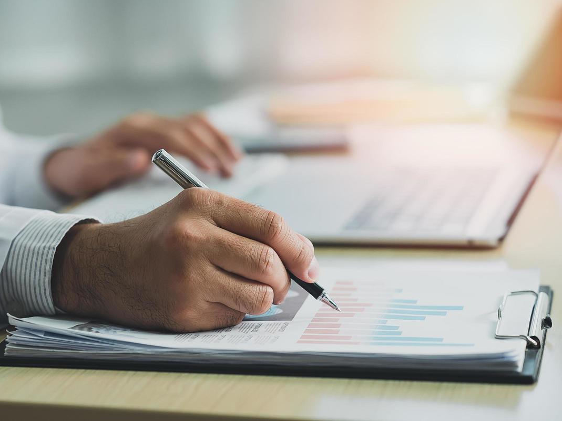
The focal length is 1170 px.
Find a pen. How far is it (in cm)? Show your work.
Pixel: (196, 182)
Opposite edges: (155, 153), (338, 310)
Size in pixels = √((338 - 155)² + (310 - 153)²) = 241 px
True size ≈ 14.0 cm
Distance from the camera = focal length × true size / size in pixels = 1170 × 14.0 / 241 = 68.0 cm
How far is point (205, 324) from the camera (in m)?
0.639
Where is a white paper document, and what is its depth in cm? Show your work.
Pixel: (326, 334)
Opposite edges: (9, 345), (527, 314)
Size in pixels = √((527 - 9)² + (345 - 314)²) = 519 px
True size ≈ 27.8 cm
Distance from the camera = focal length × true size / size in pixels = 1170 × 27.8 / 519 = 62.7 cm
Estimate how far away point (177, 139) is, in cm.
104.4
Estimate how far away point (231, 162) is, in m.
1.031
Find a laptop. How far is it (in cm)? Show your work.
Pixel: (404, 198)
Opposite edges: (244, 198), (527, 191)
Size in pixels = √((527 - 244)² + (198 - 191)²) = 283 px
True size ≈ 22.3 cm
Distance from the camera = focal length × true size / size in pixels = 1170 × 22.3 / 283 = 92.2 cm
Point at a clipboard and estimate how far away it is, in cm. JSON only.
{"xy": [321, 370], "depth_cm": 58.7}
